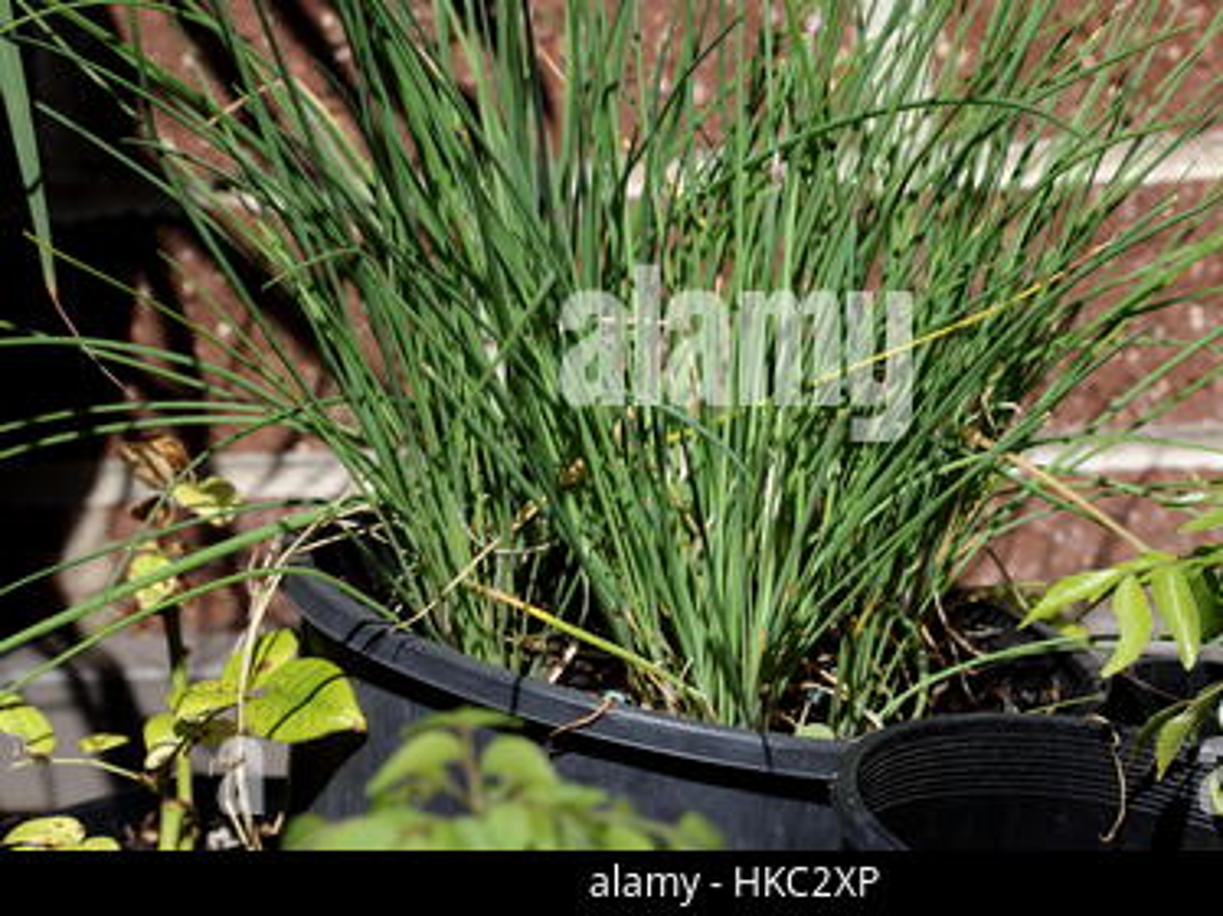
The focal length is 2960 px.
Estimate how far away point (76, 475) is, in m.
1.06
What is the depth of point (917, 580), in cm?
83.5
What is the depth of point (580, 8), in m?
0.82
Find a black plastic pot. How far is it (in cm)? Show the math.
Location: (570, 727)
Edges: (309, 642), (1087, 682)
Size in the image = √((1087 - 309)² + (682 - 642)²) = 779 px
True size ≈ 20.1 cm
Distance from the camera = focal length · true size / size in the image = 2960 · 20.1 / 779 = 76.4 cm
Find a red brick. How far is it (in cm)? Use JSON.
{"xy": [1201, 318], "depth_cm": 106.8}
